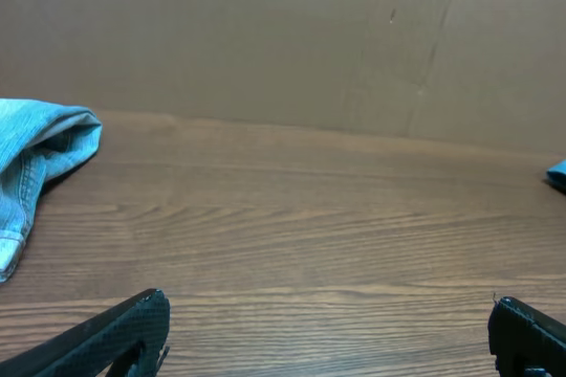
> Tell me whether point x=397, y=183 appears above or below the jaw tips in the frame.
Point x=397, y=183 appears above the jaw tips in the frame.
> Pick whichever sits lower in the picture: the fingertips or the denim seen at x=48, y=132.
In the picture, the fingertips appear lower than the denim seen at x=48, y=132.
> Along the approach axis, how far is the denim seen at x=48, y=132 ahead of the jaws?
The denim seen at x=48, y=132 is 253 millimeters ahead.
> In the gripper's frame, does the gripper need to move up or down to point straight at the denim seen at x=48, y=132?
You'd move down.
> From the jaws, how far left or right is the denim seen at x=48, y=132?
I'd say 281 millimeters left.
